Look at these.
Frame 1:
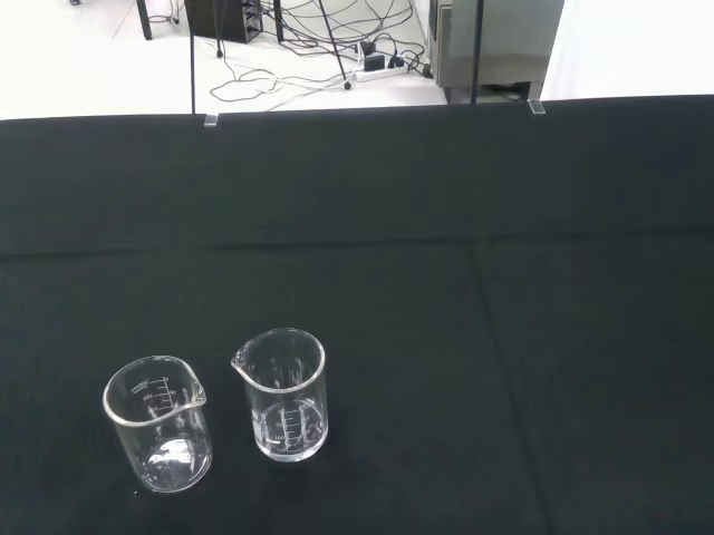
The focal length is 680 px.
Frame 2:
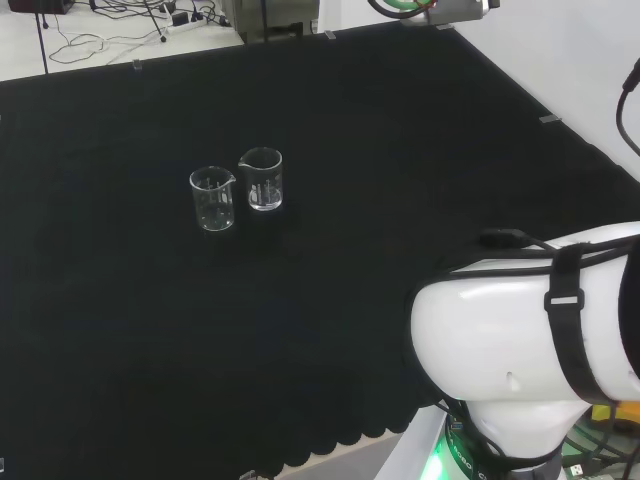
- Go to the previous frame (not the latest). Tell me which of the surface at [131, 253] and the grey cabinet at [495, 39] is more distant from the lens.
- the grey cabinet at [495, 39]
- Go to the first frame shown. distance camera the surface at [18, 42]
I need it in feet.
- 9.1 ft
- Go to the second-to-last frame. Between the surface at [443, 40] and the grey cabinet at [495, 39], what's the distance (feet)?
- 0.5 ft
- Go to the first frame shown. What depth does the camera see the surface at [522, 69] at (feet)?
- 7.0 ft
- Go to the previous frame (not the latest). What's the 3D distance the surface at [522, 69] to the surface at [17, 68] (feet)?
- 6.1 ft
